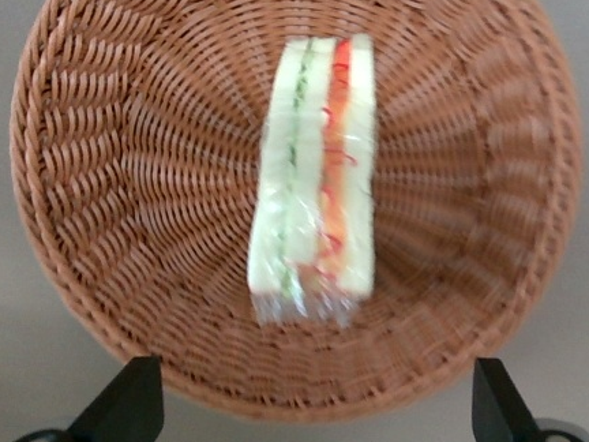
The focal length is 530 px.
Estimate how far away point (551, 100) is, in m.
0.26
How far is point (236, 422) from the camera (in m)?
0.37
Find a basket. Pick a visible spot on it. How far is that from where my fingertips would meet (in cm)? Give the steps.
Where the fingertips would meet: at (321, 366), depth ≈ 16.3 cm
Basket: at (158, 36), depth ≈ 29.7 cm
Ahead = object depth - fingertip depth = 29.7 - 16.3 = 13.4 cm
Right of the fingertips ≈ -10.2 cm
Down from the fingertips ≈ -14.3 cm
Distance = √(ahead² + right² + down²) = √(13.4² + (-10.2)² + (-14.3)²) = 22.1 cm
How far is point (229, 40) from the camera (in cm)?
29.6
